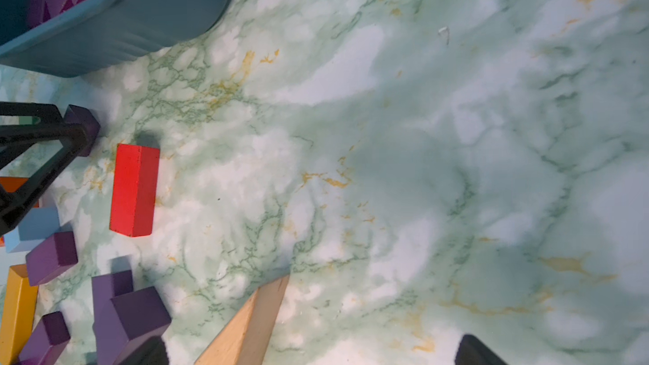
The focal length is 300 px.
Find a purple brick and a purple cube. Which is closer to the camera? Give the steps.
Purple brick: pixel (44, 346), depth ≈ 25.4 cm
Purple cube: pixel (133, 318), depth ≈ 18.9 cm
Depths: 18.9 < 25.4
Closer: purple cube
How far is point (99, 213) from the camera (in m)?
0.248
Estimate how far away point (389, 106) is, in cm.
14.4
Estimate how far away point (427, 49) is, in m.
0.138
